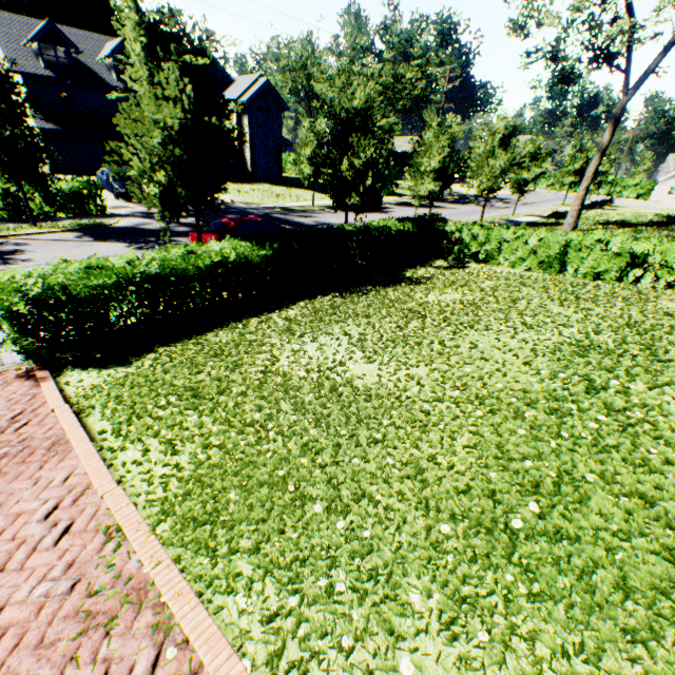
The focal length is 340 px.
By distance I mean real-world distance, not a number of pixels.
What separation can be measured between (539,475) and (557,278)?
10398 millimetres

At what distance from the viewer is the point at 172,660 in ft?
8.18

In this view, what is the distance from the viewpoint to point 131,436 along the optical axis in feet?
15.7

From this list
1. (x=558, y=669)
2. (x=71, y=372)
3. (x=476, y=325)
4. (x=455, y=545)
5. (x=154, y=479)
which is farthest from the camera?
(x=476, y=325)

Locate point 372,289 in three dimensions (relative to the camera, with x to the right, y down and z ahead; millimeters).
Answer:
(1161, -1576, 11086)

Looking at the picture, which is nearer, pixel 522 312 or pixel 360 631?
pixel 360 631

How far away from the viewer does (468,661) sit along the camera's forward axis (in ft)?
7.91

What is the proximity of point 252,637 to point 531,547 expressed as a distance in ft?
7.72

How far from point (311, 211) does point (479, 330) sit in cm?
2174

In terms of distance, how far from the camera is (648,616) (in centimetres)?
224

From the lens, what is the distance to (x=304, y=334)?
7.73 m

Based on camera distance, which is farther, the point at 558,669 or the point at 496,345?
the point at 496,345

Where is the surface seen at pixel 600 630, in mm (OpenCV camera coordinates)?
(1771, 1970, 2271)

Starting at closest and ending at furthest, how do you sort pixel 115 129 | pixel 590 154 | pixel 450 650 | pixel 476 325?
pixel 450 650 < pixel 476 325 < pixel 115 129 < pixel 590 154

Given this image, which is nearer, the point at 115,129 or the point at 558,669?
the point at 558,669

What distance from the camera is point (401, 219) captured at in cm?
1482

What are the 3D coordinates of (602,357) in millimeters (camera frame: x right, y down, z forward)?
(4528, 333, 5762)

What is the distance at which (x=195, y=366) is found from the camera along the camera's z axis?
654 cm

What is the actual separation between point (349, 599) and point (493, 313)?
7483 mm

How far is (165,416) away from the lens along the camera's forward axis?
5.10m

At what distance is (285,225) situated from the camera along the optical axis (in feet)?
68.9

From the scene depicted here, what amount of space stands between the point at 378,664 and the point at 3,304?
8.10 metres

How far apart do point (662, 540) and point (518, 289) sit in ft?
29.5
